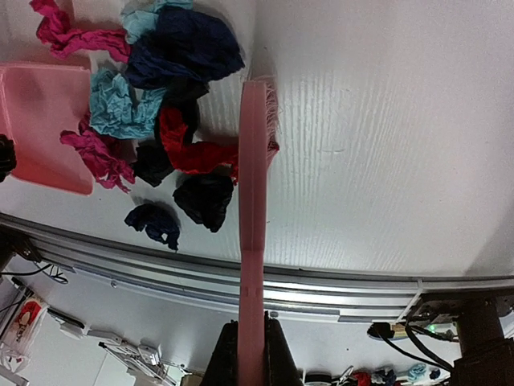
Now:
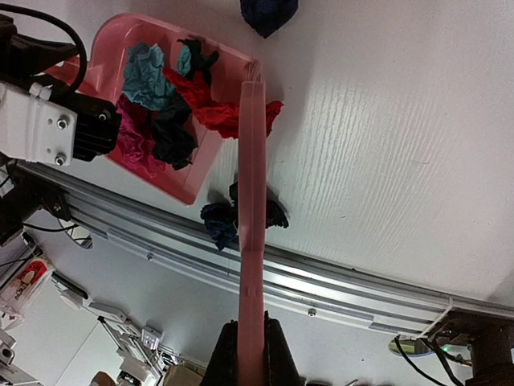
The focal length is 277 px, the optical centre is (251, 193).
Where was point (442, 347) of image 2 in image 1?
[427, 327]
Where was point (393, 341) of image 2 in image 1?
[370, 329]
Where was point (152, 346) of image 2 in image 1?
[153, 362]
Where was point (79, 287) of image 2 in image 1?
[74, 318]
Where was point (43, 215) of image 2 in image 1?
[20, 260]
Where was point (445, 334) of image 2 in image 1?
[422, 318]
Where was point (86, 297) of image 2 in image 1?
[82, 327]
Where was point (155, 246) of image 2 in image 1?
[116, 274]
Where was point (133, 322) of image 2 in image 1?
[130, 343]
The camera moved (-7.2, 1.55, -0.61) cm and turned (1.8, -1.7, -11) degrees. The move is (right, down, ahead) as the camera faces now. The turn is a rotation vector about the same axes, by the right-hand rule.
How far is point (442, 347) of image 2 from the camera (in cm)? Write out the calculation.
Match in image 1: (427, 327)
Lens distortion: too large to triangulate
Depth by eye ~ 31.1 cm
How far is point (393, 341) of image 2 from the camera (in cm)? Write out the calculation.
Match in image 1: (370, 329)
Lens distortion: too large to triangulate
Depth by eye ~ 33.0 cm
